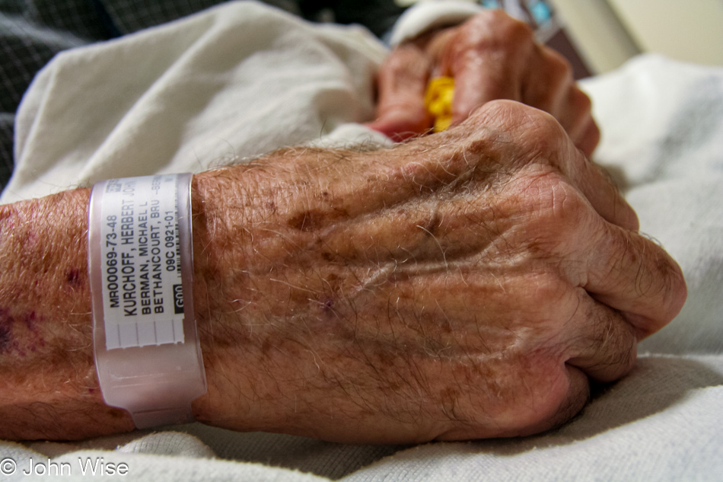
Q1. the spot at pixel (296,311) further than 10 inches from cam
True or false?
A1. false

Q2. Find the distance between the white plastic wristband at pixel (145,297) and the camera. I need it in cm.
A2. about 14.9 centimeters

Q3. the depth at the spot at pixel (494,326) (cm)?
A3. about 15.4 centimeters

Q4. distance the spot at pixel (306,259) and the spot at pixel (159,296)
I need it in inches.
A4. about 1.5 inches

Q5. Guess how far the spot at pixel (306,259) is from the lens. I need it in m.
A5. about 0.160 meters

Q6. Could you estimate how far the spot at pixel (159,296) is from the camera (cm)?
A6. about 15.0 centimeters

